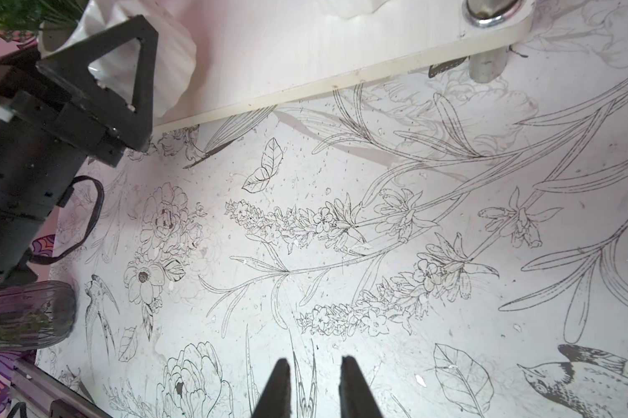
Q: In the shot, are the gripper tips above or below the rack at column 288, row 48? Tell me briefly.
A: In the shot, the gripper tips are below the rack at column 288, row 48.
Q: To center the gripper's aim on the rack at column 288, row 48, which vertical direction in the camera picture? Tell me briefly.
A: Up.
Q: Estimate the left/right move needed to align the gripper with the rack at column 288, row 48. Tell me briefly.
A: 2.2 centimeters left, roughly.
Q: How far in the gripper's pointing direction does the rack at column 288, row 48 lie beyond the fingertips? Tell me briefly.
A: 20.3 centimeters along the approach axis.
